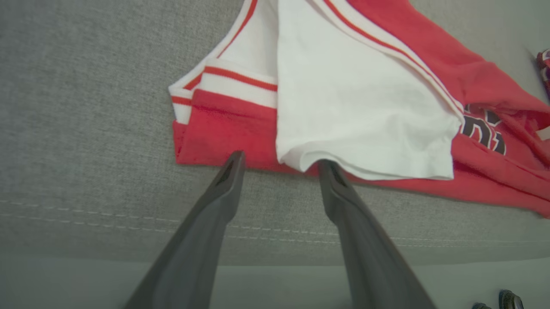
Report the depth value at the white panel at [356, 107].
0.125 meters
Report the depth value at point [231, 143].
0.106 meters
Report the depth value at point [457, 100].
0.151 meters
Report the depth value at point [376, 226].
0.067 meters
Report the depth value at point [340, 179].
0.088 meters
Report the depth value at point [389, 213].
0.159 meters
